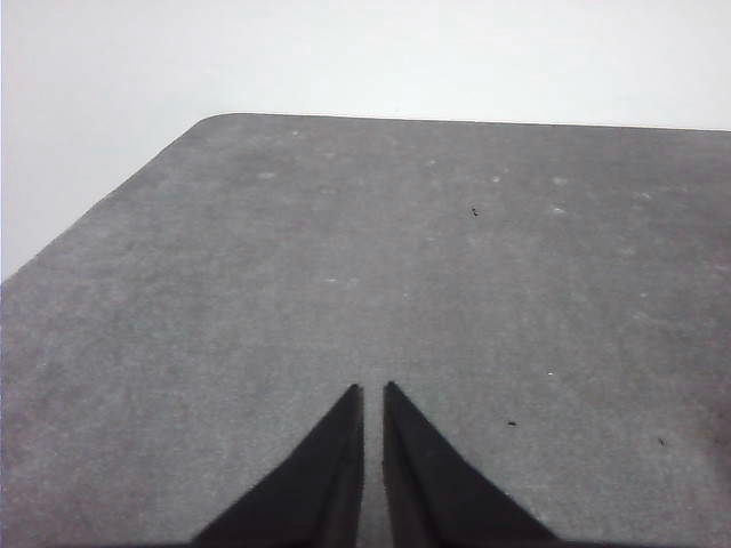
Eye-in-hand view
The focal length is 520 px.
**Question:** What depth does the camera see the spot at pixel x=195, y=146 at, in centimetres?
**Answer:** approximately 61.6 centimetres

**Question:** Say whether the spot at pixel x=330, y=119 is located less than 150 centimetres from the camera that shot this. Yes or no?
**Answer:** yes

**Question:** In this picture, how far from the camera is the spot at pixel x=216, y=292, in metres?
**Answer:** approximately 0.360 metres

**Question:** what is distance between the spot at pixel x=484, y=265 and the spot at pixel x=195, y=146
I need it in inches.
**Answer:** approximately 15.5 inches

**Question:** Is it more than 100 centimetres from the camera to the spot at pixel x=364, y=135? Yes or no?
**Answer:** no

